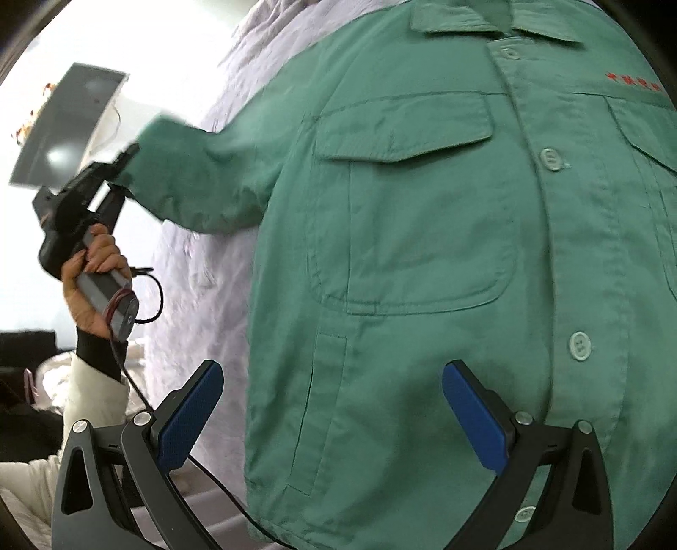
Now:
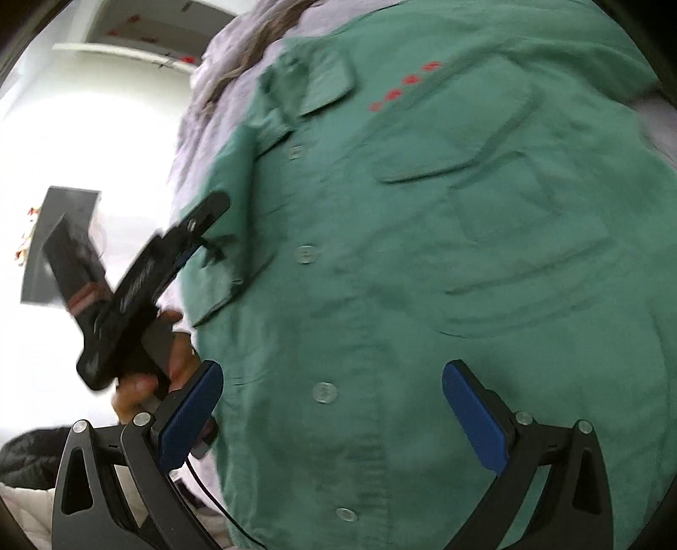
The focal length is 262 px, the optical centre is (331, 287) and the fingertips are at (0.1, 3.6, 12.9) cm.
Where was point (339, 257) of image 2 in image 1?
[597, 185]
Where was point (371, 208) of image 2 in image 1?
[620, 157]
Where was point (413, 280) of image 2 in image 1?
[658, 246]
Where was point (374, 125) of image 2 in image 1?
[615, 90]
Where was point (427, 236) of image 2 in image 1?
[664, 213]
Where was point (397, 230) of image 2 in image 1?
[644, 192]
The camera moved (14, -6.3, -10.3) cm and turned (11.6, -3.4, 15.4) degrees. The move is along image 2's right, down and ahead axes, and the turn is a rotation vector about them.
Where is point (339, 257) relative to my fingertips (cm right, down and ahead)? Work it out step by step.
In image 1: (597, 185)
Lens distortion: too large to triangulate
Depth by eye ≈ 19.5 cm
Right of the camera = (x − centre x) × depth ÷ focal length = (339 − 331) × 19.5 ÷ 262 = 0.6 cm
Down from the camera = (y − centre y) × depth ÷ focal length = (257 − 287) × 19.5 ÷ 262 = -2.2 cm
From the fingertips = (right, down, depth) − fingertips = (0.6, -2.2, 19.5) − (0.1, 3.6, 12.9) = (0.5, -5.8, 6.6) cm
Between the fingers? no
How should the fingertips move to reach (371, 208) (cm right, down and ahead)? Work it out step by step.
In image 1: (620, 157)
Lens distortion: too large to triangulate
Depth by eye ≈ 18.2 cm
Right of the camera ≈ 2.9 cm
Down from the camera ≈ -5.7 cm
From the fingertips = (right, down, depth) − fingertips = (2.9, -5.7, 18.2) − (0.1, 3.6, 12.9) = (2.8, -9.3, 5.3) cm
Between the fingers? no
